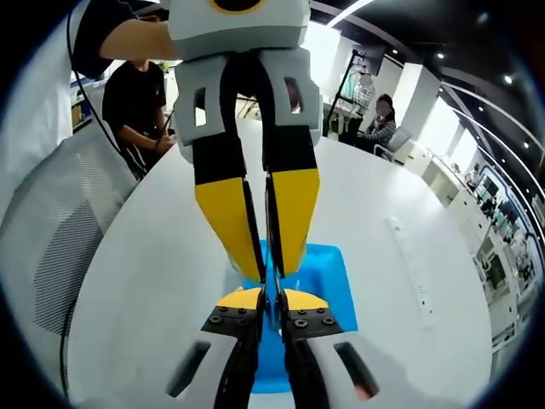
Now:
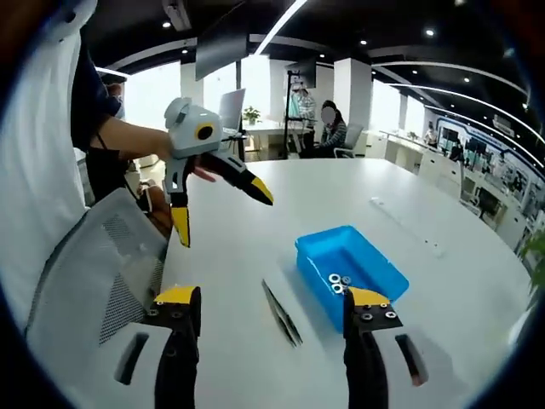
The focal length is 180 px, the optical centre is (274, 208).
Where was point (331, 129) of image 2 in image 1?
[380, 123]
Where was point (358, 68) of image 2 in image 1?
[426, 78]
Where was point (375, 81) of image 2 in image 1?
[439, 98]
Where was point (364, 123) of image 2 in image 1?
[414, 133]
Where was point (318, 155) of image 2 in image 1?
[357, 144]
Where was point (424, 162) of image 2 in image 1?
[457, 199]
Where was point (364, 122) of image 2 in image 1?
[414, 131]
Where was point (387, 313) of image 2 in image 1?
on the gripper
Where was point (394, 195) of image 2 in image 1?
[416, 223]
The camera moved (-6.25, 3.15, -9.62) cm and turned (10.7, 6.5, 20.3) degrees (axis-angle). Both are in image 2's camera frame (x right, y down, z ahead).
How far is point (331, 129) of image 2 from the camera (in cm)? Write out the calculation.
In image 1: (380, 123)
Lens distortion: too large to triangulate
Estimated depth ≈ 202.5 cm
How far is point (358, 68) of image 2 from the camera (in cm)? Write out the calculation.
In image 1: (426, 78)
Lens distortion: too large to triangulate
Estimated depth ≈ 275.9 cm
